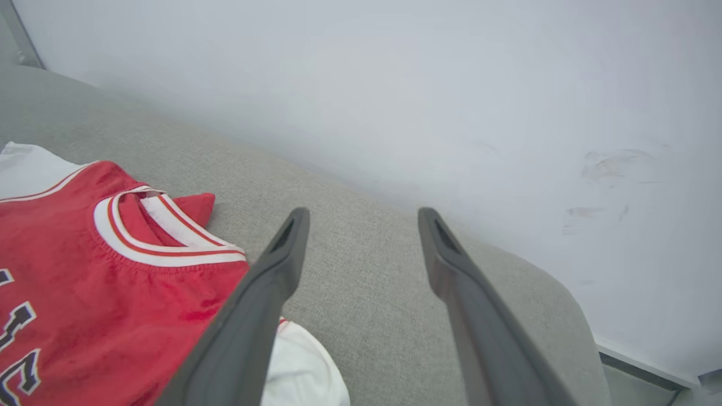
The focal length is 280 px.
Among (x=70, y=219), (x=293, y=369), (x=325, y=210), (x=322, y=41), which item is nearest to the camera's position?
(x=293, y=369)

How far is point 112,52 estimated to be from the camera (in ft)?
2.00

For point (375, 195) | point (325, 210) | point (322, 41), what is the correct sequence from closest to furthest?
point (325, 210) < point (322, 41) < point (375, 195)

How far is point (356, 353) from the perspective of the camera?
0.760 ft

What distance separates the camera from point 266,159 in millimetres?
421

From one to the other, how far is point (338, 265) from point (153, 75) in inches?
25.59

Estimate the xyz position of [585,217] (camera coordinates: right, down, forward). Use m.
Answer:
(0.394, 0.030, 0.464)

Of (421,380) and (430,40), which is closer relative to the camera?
(421,380)

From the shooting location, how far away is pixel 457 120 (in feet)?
1.46

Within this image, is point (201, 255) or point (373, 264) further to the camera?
point (373, 264)

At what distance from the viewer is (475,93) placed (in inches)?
16.29

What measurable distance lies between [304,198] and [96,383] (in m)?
0.25

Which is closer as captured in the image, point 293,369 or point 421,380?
point 293,369

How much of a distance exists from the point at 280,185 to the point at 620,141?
493mm

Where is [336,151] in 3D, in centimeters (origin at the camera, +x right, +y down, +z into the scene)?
(-4.7, -9.9, 55.7)

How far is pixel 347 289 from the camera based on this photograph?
0.27m

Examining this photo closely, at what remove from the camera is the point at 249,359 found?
0.198 ft

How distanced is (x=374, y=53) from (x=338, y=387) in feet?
1.43

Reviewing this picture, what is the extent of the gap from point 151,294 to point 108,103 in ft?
1.41

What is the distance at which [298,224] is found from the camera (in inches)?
3.85

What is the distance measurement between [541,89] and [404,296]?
0.35 m

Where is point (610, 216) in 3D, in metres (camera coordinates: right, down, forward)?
(0.425, 0.028, 0.448)

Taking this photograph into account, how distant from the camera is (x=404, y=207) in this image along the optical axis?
0.58 meters
